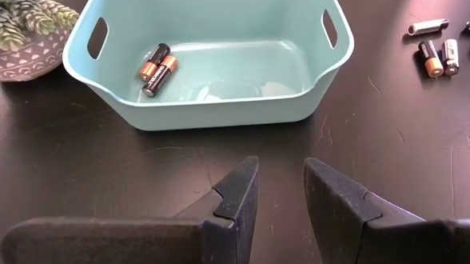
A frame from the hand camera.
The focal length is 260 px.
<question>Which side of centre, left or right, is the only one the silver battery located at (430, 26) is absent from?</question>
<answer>left</answer>
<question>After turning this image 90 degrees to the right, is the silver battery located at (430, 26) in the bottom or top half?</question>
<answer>bottom</answer>
